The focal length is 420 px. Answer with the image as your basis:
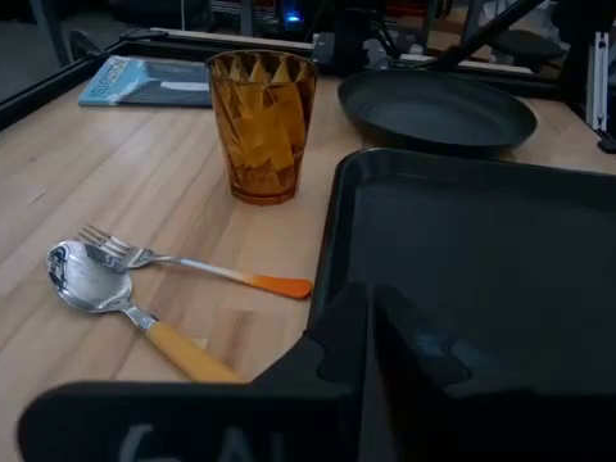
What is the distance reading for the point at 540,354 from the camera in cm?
25.9

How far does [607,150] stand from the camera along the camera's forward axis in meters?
0.517

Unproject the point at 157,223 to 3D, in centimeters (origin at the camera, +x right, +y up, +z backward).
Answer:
(-12.1, 0.6, -34.5)

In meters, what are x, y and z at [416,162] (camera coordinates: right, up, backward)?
(0.112, 0.070, -0.420)

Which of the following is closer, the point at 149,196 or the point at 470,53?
the point at 149,196

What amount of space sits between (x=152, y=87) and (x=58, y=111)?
0.374ft

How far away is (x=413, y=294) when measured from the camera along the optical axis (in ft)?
0.973

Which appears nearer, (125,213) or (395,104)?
(125,213)

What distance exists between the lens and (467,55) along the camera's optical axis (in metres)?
0.656

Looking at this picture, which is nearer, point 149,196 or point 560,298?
point 560,298

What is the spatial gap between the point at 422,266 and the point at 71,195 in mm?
302

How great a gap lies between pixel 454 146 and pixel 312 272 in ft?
0.751

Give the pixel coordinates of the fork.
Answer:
(188, 265)

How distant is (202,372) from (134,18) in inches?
133.16

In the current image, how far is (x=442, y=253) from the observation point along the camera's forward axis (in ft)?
1.101

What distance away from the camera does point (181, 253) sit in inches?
12.60

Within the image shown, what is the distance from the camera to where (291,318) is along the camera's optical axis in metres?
0.276

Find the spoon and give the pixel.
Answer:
(117, 302)

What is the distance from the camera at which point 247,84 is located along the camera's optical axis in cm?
31.0
